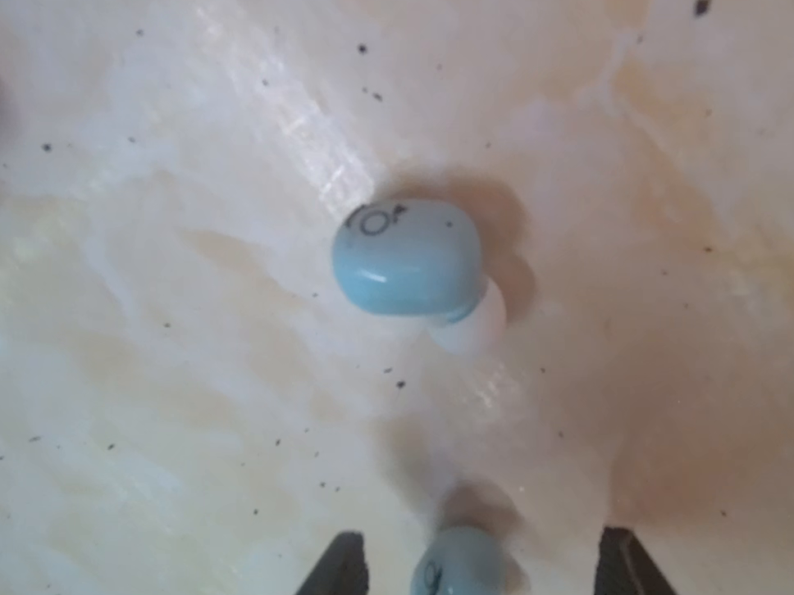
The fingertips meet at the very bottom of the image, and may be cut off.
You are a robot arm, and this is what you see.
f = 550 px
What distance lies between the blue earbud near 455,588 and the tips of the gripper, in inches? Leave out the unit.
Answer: 0.4
